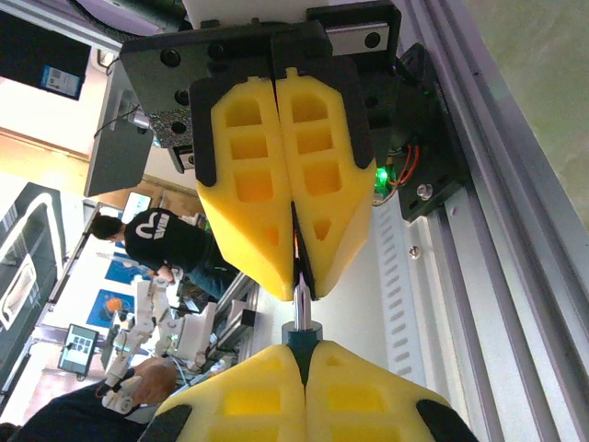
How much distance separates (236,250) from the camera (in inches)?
4.08

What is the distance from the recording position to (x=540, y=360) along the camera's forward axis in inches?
7.23

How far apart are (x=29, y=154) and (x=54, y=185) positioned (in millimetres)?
335

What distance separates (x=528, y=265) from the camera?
206 mm

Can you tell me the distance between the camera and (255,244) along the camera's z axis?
9.3cm

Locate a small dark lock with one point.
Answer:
[301, 336]

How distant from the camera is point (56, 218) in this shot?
13.040ft

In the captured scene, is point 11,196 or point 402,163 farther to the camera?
point 11,196

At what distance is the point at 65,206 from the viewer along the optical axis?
390.5cm

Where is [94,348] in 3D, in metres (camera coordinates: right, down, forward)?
(-1.549, 0.969, 2.712)

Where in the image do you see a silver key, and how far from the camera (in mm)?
[300,299], 95 mm

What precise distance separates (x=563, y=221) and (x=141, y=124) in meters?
0.868

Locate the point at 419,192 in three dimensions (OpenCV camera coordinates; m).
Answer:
(0.101, -0.024, 0.297)

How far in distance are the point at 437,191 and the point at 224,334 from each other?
61.0cm

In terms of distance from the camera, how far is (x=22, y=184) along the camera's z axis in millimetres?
3804

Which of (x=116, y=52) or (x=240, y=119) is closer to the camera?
(x=240, y=119)

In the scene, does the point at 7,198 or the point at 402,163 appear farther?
the point at 7,198

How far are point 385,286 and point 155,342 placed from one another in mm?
731

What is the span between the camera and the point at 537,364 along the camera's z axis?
0.184 meters
